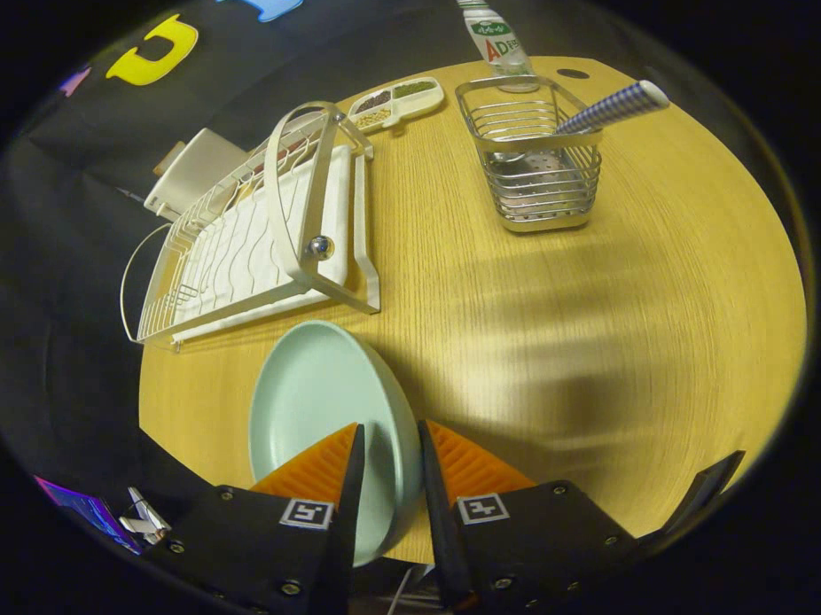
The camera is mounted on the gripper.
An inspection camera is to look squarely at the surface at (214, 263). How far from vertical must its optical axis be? 5 deg
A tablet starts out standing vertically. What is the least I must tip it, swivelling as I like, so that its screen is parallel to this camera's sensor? 58 deg
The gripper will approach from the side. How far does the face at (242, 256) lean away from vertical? 86 deg
